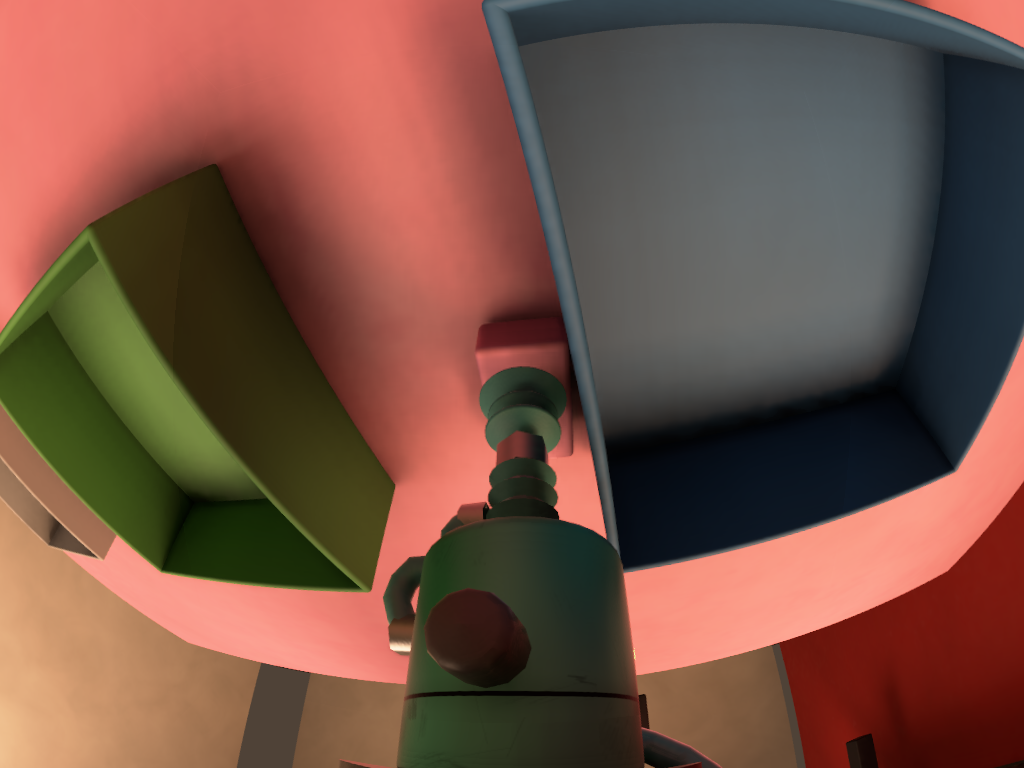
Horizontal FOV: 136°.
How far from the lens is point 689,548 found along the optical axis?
0.382ft

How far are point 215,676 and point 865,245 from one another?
3.417 metres

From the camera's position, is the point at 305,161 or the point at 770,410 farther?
the point at 770,410

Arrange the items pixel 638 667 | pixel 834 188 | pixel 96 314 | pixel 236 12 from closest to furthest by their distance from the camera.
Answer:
pixel 236 12 → pixel 834 188 → pixel 96 314 → pixel 638 667

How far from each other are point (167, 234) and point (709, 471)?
0.172 metres

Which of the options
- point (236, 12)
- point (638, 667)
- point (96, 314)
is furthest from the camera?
point (638, 667)

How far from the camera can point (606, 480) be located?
90 mm

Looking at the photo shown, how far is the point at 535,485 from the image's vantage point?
9.1 cm

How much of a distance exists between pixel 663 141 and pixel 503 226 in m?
0.046

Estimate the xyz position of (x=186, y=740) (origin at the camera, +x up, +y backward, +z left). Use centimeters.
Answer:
(-220.3, -145.6, 201.2)

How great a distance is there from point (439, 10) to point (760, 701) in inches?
139.34

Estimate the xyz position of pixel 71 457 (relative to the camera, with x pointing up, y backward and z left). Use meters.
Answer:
(-0.033, -0.120, 0.198)

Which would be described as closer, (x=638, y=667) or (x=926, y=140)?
(x=926, y=140)

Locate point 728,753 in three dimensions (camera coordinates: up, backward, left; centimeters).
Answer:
(-248.5, -188.7, -145.6)

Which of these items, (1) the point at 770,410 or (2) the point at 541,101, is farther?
(1) the point at 770,410

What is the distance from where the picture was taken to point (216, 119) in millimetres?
83

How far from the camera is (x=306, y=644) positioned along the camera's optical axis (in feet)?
1.187

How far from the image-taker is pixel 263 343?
10.7 centimetres

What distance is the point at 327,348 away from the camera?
0.130m

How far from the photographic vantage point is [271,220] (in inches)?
4.05

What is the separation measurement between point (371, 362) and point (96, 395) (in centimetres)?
15.6

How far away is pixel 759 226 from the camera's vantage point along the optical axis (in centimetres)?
9.8

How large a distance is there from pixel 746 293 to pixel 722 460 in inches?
2.33
